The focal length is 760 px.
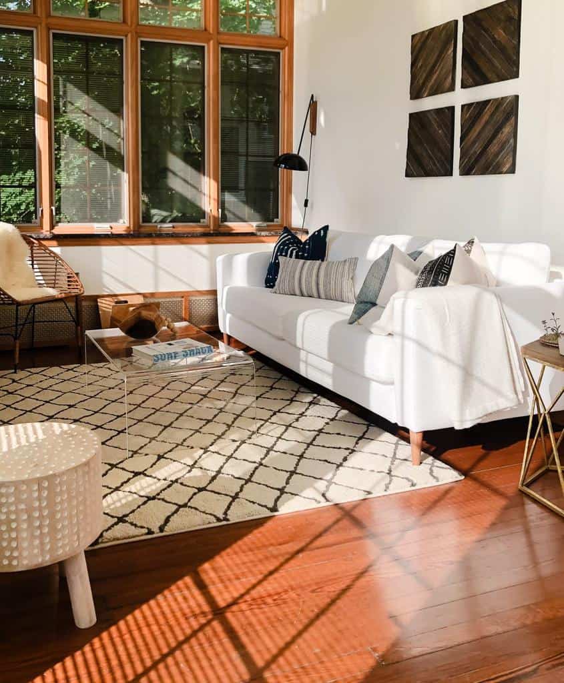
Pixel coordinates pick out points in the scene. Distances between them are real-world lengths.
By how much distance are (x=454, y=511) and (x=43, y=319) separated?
390cm

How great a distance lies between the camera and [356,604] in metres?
2.15

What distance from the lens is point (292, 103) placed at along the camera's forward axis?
21.9 feet

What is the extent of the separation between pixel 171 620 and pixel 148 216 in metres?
4.75

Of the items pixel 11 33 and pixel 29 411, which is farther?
pixel 11 33

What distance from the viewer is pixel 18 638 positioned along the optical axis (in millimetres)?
1964

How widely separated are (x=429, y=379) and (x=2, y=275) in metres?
3.21

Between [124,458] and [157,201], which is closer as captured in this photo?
[124,458]

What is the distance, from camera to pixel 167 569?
2.35m

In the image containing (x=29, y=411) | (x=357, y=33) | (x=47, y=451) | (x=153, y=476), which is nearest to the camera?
(x=47, y=451)

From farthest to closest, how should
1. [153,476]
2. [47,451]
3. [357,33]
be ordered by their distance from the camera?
1. [357,33]
2. [153,476]
3. [47,451]

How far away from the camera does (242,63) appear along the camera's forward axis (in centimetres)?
652

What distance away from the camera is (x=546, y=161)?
3873 mm

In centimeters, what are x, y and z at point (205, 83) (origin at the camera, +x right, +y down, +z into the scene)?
(-65, -219, 641)

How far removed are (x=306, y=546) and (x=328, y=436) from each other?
112 centimetres

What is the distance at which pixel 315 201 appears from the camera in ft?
20.9

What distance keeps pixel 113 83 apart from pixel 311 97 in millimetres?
1615

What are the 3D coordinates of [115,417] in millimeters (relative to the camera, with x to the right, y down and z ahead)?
(-858, 394, 3896)

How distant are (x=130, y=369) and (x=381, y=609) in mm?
1774

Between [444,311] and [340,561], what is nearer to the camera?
[340,561]

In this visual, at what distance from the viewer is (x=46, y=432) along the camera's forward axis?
2.36m

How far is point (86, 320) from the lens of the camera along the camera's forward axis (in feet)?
19.9

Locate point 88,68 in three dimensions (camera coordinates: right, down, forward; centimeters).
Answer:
(-155, -219, 605)
